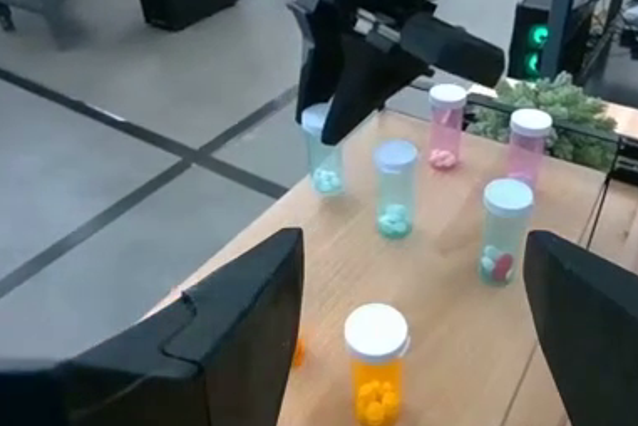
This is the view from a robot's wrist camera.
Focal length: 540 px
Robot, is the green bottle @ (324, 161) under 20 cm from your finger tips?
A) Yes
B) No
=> B)
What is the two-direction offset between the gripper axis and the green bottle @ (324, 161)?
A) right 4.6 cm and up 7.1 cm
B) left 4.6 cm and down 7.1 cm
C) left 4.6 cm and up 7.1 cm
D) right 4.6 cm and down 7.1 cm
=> B)
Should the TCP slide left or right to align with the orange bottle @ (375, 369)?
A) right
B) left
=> B)
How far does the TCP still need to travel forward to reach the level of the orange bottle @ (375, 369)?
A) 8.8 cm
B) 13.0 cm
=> A)
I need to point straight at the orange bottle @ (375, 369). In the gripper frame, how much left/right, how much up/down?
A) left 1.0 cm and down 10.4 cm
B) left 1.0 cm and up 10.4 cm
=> A)
